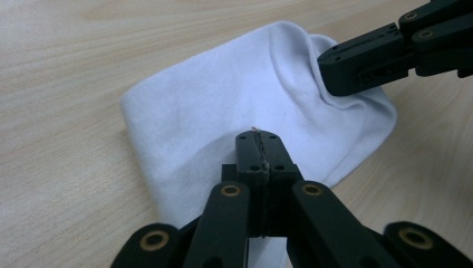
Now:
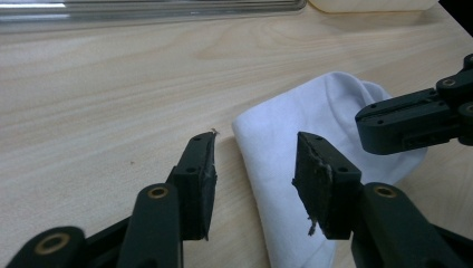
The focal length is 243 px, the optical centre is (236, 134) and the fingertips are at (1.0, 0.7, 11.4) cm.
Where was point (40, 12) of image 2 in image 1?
out of view
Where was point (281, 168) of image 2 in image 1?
[191, 165]
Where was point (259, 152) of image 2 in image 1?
[154, 143]
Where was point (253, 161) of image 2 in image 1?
[146, 157]
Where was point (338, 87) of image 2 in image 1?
[286, 44]
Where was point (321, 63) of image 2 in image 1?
[273, 16]
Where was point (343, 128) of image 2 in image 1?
[291, 97]
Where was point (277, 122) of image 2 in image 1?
[186, 97]
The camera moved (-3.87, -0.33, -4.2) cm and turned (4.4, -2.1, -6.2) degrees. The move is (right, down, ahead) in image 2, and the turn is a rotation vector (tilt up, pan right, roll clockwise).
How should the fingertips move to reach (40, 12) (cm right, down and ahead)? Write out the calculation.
In image 1: out of view, so can't triangulate
Estimated depth ≈ 14.2 cm
Right of the camera ≈ -11.6 cm
Down from the camera ≈ -7.2 cm
From the fingertips = (right, down, depth) - fingertips = (-11.6, -7.2, 14.2) - (1.0, 0.7, 11.4) = (-12.6, -7.9, 2.8) cm
Between the fingers? no
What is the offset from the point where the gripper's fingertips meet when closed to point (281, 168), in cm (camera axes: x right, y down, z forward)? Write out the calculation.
In image 1: (191, 165)
Lens distortion: small
With the camera's turn undone = (191, 165) rotated by (-4.4, 2.1, 6.2) degrees = (196, 179)
Shift in x = 196 - 281 = -85 px
Pixels from centre = 196 - 236 = -40 px
Depth = (focal length * move right - pixels from centre * move ahead) / shift = (243 * (-3.87) - (-40) * (-4.2)) / (-85) = (-940.41 - 168) / (-85) = -1108.41 / (-85) = 13.0 cm
Right of the camera = (x - centre x) * depth / focal length = (281 - 236) * 13.0 / 243 = 2.4 cm
Down from the camera = (y - centre y) * depth / focal length = (168 - 134) * 13.0 / 243 = 1.8 cm
From the fingertips = (right, down, depth) - fingertips = (2.4, 1.8, 13.0) - (1.0, 0.7, 11.4) = (1.4, 1.1, 1.6) cm
Between the fingers? maybe
